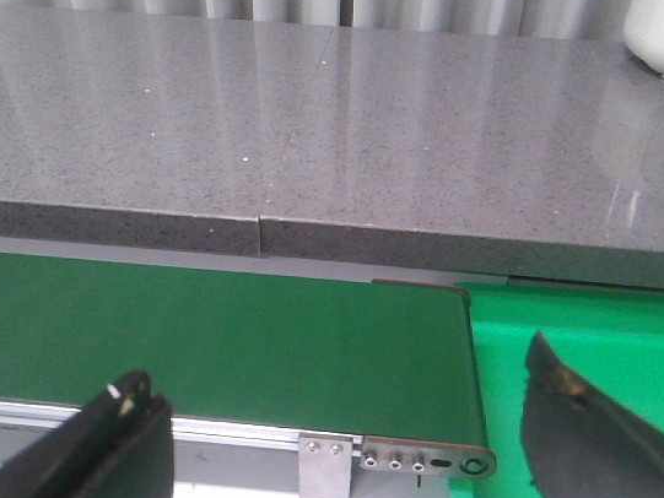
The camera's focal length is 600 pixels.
In this photo, of pixel <421, 396> and pixel <235, 162>, the more distant one is pixel <235, 162>.
From the viewpoint of this photo, pixel <52, 420> is 15.3 inches away.
Between pixel <517, 171> and pixel <414, 323>, the one more in the foreground is pixel <414, 323>.
For pixel <41, 292> versus pixel <389, 386>, closer to the camera is pixel <389, 386>.
